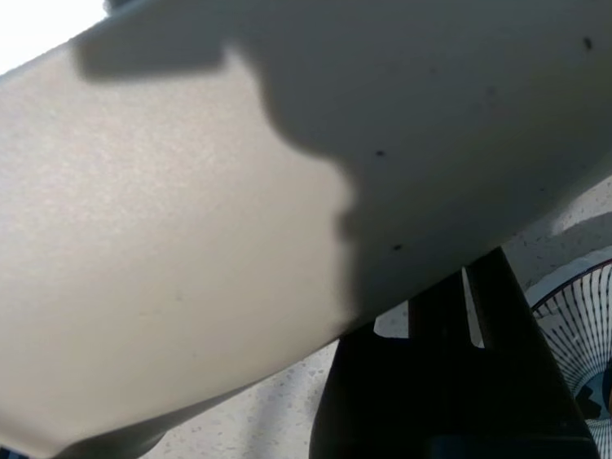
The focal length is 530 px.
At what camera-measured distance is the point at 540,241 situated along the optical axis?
22.8cm

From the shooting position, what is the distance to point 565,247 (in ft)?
0.75

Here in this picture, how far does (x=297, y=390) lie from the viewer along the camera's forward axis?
24.5cm

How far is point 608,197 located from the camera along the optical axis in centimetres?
22.3

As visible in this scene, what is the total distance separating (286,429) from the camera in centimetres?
25.2

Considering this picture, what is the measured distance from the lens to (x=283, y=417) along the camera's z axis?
24.9 cm

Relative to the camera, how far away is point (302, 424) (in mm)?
251

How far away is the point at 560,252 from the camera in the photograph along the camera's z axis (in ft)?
0.76
